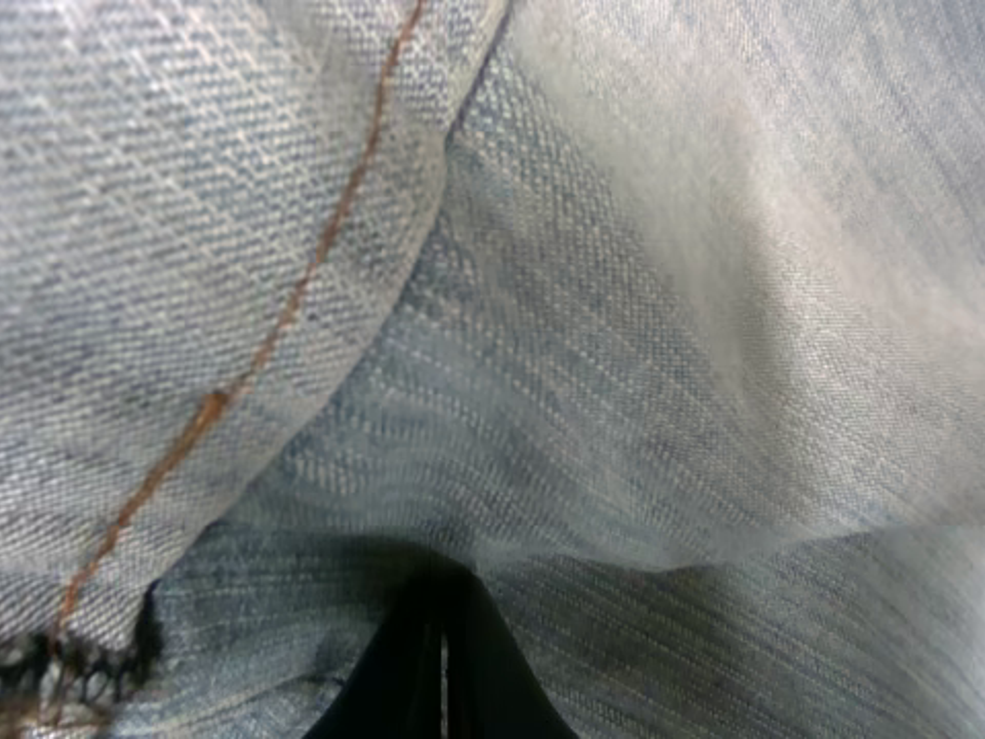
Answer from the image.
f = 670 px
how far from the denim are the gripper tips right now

It's 0.051m.

